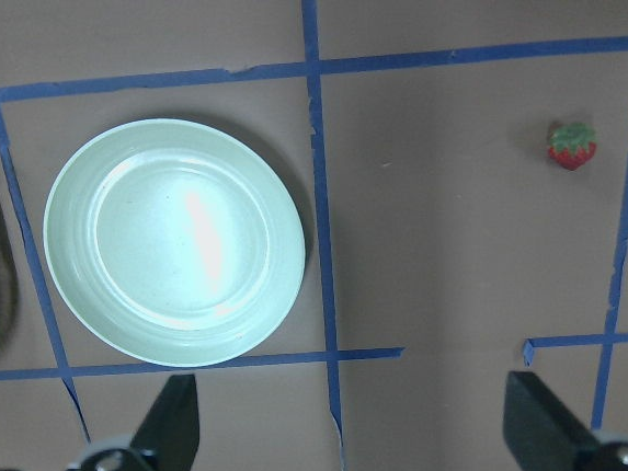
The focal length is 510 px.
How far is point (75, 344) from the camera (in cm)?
44.4
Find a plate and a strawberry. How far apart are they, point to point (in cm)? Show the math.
Plate: pixel (174, 243), depth ≈ 40.6 cm
Strawberry: pixel (571, 141), depth ≈ 35.7 cm
Difference across the image ≈ 29.8 cm
Depth difference = 40.6 - 35.7 = 4.9 cm
Total distance = √(difference across the image² + depth difference²) = √(29.8² + 4.9²) = 30.2 cm
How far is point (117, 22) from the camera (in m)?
0.36
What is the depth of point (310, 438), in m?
0.48
